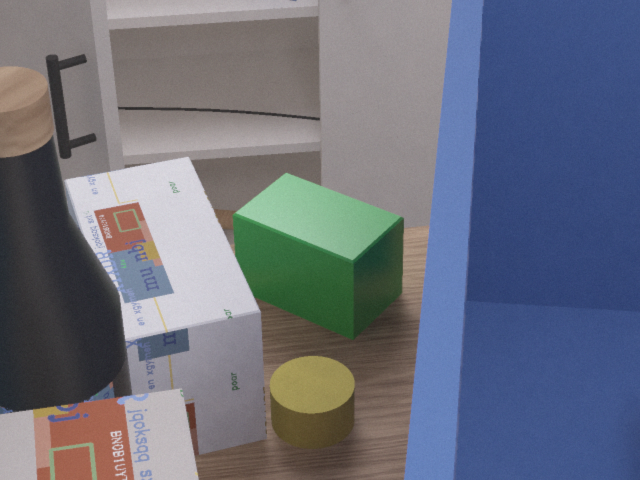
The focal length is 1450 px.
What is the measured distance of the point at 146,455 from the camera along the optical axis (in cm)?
45.0

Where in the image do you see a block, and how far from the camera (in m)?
(320, 254), 0.708 m

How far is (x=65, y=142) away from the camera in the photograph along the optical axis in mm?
1306

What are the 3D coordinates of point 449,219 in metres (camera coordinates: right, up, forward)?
(0.039, 0.006, 0.433)

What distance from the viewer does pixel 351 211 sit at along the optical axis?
0.731 m

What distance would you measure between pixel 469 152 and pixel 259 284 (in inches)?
11.82

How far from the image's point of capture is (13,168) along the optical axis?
47.8 cm

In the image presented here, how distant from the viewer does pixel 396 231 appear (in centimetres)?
72.5

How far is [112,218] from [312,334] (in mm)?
121

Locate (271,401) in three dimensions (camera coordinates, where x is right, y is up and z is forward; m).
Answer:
(-0.022, -0.074, 0.668)

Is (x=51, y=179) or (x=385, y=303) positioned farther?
(x=385, y=303)

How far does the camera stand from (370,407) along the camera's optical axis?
0.688 metres

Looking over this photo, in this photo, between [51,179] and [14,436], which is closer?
[14,436]

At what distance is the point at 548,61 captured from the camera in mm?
659

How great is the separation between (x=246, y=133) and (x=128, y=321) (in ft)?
3.722

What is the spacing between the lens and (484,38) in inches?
25.84

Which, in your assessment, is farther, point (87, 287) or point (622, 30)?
point (622, 30)

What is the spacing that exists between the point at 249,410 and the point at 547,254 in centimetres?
17.4
